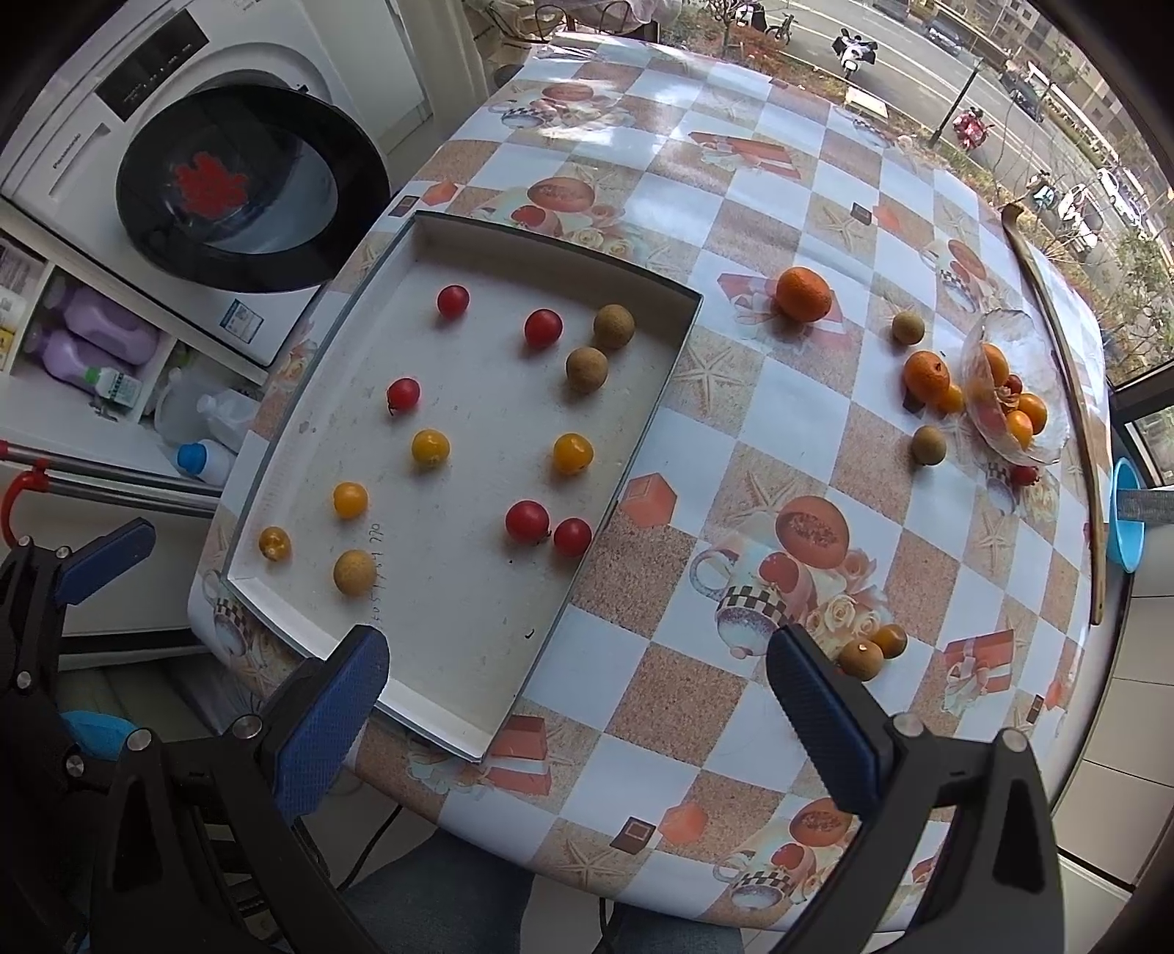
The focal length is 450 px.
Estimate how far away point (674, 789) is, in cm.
22.9
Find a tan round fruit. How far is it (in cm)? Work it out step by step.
Position in the image: (585, 362)
Opposite edges: (587, 346), (587, 392)
Size in the image = 392 - 346 = 46 px
True size ≈ 2.6 cm
Distance = focal length · true size / size in the image = 450 · 2.6 / 46 = 25.4 cm
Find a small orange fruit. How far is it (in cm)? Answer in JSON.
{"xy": [927, 376], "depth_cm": 22.7}
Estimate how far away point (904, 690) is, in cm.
22.5
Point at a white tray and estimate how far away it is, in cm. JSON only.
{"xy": [467, 607], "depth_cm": 24.8}
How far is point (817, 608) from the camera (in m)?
0.24
